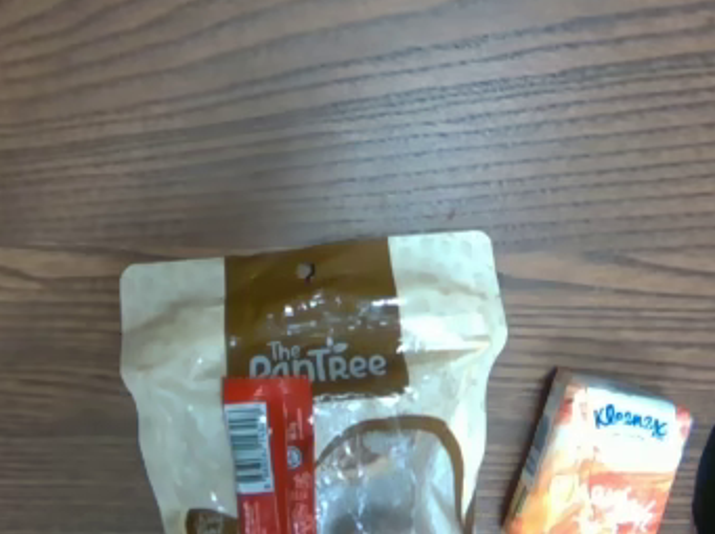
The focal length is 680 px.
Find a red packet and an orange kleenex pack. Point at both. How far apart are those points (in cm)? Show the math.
Red packet: at (267, 405), depth ≈ 25.4 cm
Orange kleenex pack: at (611, 432), depth ≈ 26.4 cm
Gap in the image plane ≈ 13.3 cm
Depth gap = 26.4 - 25.4 = 1.0 cm
Straight-line distance = √(gap in the image plane² + depth gap²) = √(13.3² + 1.0²) = 13.3 cm
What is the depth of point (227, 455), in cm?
26.0
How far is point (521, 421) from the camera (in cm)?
29.0
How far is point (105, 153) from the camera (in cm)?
28.5
